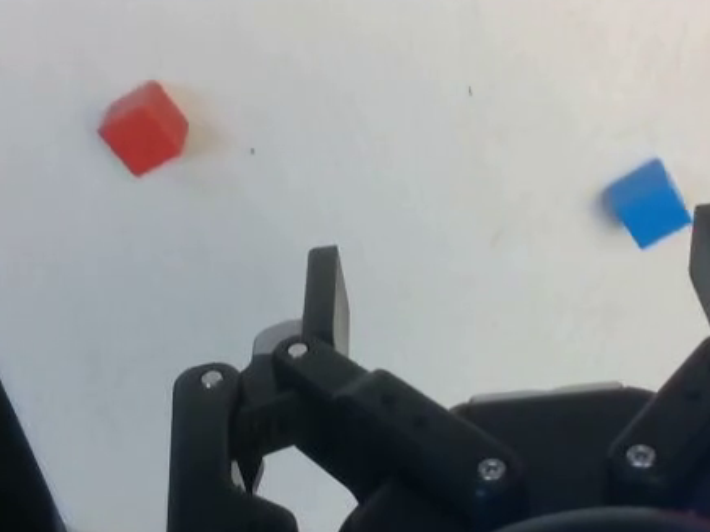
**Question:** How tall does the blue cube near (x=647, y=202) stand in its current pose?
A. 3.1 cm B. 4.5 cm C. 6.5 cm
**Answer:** A. 3.1 cm

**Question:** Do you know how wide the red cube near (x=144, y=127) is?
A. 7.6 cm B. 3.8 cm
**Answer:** B. 3.8 cm

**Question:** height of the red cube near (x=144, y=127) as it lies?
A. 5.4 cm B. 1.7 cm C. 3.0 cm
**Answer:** C. 3.0 cm

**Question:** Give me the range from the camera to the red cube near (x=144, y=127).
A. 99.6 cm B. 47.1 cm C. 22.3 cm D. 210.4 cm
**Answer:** B. 47.1 cm

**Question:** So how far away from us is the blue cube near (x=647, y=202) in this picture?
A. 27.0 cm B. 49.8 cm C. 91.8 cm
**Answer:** B. 49.8 cm

